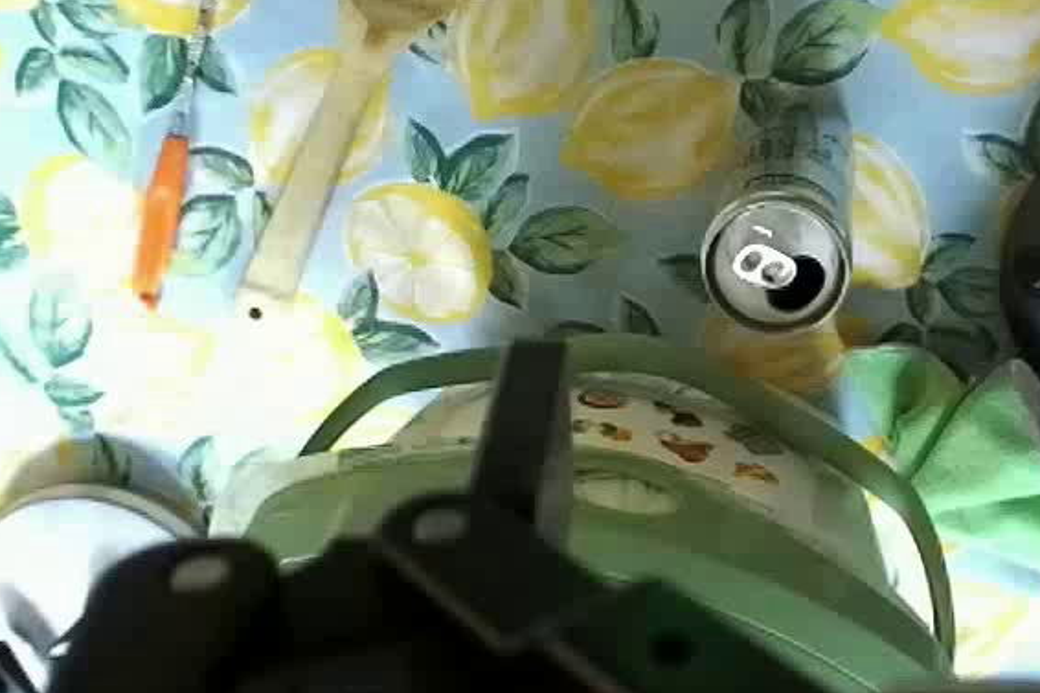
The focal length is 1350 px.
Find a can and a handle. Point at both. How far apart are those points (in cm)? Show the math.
Can: at (778, 230), depth ≈ 49.1 cm
Handle: at (166, 190), depth ≈ 69.1 cm
Offset in the image plane ≈ 30.0 cm
Depth offset = 69.1 - 49.1 = 20.0 cm
Straight-line distance = √(offset in the image plane² + depth offset²) = √(30.0² + 20.0²) = 36.1 cm
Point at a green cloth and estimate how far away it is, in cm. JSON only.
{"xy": [958, 432], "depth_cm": 62.8}
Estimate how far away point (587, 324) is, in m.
0.67
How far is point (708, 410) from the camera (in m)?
0.59
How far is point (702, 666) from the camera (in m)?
0.09
